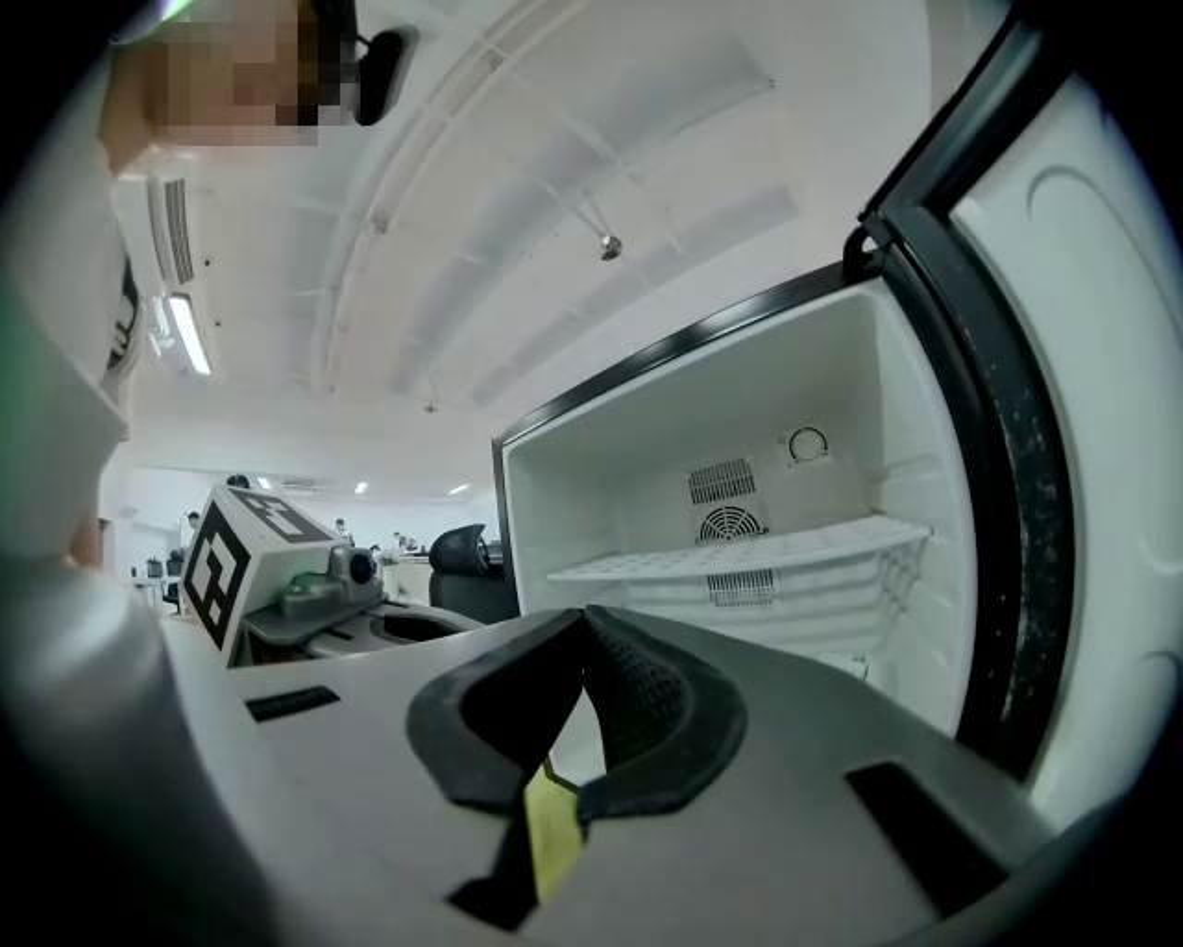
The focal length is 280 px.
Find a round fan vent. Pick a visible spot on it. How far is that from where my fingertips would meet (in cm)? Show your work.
Where the fingertips would meet: pixel (571, 602), depth: about 10.7 cm
Round fan vent: pixel (729, 520), depth: about 34.8 cm
Forward = object depth - fingertip depth = 34.8 - 10.7 = 24.1 cm
Right of the fingertips: about 19.4 cm
Down from the fingertips: about 1.3 cm
Total distance = sqrt(forward^2 + right^2 + down^2) = sqrt(24.1^2 + 19.4^2 + 1.3^2) = 31.0 cm
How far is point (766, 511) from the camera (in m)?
0.320
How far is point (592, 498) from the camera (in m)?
0.416
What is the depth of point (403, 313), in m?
2.429
